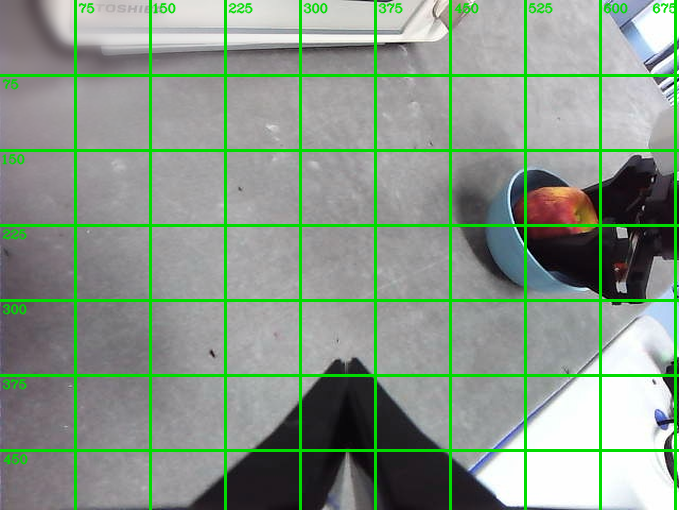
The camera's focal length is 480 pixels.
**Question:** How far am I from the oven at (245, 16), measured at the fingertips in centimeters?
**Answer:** Approx. 32.5 centimeters

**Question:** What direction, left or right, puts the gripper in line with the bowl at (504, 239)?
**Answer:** Right

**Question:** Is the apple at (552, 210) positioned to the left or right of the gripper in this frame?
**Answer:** Right

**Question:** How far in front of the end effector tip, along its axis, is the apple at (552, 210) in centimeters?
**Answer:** Approx. 29.1 centimeters

